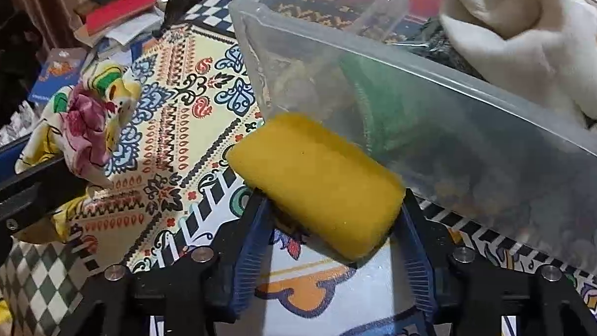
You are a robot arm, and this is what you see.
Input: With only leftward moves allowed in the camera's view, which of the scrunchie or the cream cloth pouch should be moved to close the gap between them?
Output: The cream cloth pouch.
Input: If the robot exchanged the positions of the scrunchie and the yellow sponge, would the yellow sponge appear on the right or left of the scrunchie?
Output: Left.
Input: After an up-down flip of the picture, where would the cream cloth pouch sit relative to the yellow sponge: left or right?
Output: Right.
